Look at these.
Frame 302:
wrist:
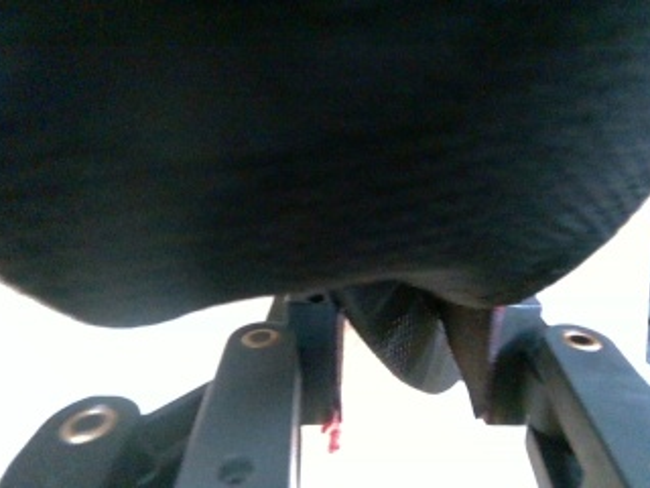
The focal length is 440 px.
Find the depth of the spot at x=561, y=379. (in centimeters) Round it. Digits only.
6

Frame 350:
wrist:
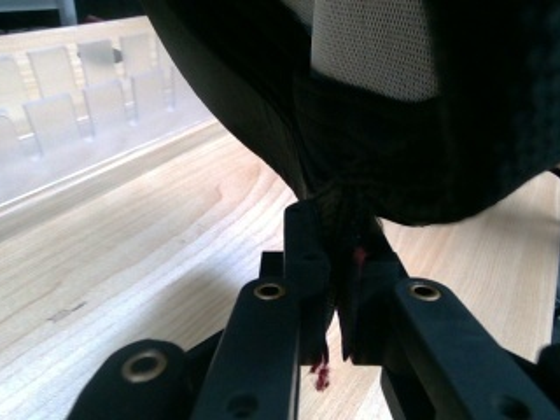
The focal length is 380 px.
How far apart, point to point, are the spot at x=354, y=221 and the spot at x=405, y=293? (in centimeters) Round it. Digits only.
2

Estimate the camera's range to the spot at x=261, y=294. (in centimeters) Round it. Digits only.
7

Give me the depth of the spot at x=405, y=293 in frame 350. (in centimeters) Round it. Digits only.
7

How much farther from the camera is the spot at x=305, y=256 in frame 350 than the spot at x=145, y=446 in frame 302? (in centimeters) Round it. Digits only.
2

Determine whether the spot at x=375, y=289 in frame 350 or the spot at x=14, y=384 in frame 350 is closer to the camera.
spot at x=375, y=289 in frame 350

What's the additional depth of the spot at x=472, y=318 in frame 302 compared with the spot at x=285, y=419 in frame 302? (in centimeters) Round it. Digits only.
3

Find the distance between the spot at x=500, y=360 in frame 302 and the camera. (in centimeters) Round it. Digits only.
8

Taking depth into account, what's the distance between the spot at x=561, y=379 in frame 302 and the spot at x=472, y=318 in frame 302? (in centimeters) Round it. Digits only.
2

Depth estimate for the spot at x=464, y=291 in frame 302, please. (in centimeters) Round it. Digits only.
7

